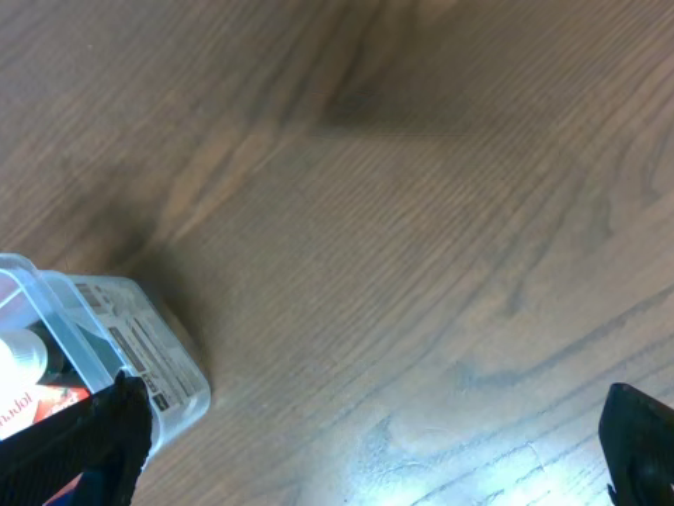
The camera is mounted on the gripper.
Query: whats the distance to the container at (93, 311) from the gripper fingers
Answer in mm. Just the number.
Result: 212
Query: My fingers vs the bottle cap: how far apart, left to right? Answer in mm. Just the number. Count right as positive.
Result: -166
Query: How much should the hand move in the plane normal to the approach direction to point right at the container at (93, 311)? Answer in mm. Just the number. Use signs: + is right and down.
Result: [-152, 60]
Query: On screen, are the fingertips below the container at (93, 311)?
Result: yes
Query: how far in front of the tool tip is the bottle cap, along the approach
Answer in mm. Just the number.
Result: 88
